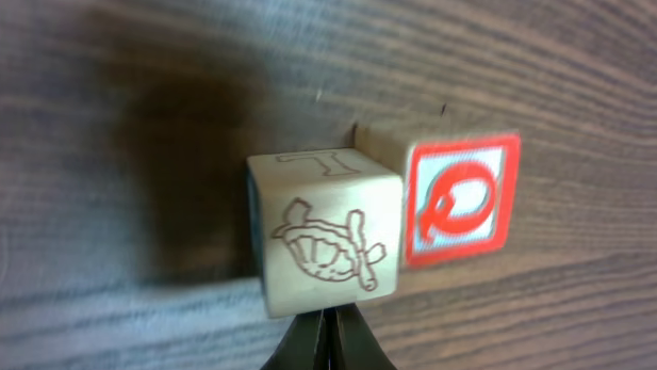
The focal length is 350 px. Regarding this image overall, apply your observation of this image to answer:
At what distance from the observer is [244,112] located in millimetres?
89

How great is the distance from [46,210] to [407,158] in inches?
3.36

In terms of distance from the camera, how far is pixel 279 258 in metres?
0.07

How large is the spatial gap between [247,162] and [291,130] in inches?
0.57

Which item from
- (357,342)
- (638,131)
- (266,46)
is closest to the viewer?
(357,342)

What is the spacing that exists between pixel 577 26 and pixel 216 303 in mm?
146

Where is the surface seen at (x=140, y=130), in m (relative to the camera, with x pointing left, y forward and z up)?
(0.045, 0.083, 0.013)

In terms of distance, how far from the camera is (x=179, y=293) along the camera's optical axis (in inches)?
3.89

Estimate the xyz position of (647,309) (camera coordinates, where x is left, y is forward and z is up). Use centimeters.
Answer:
(-17.0, 18.3, -6.6)

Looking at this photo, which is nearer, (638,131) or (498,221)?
(498,221)

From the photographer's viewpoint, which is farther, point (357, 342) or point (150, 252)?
point (150, 252)

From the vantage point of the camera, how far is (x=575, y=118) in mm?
125

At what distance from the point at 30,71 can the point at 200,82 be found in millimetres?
34

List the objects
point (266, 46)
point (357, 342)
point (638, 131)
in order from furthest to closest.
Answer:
point (638, 131), point (266, 46), point (357, 342)

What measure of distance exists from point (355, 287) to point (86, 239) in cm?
6.8

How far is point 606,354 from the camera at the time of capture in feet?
0.60

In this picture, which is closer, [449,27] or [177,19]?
[177,19]

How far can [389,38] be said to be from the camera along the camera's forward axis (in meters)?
0.09

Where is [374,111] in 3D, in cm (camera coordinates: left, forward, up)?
(-1.3, 10.0, 2.1)

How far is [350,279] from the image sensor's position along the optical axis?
0.07 meters

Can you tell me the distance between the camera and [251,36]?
0.08 m

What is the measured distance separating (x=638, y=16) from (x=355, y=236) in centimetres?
13.2

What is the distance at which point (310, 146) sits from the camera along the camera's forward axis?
0.318ft
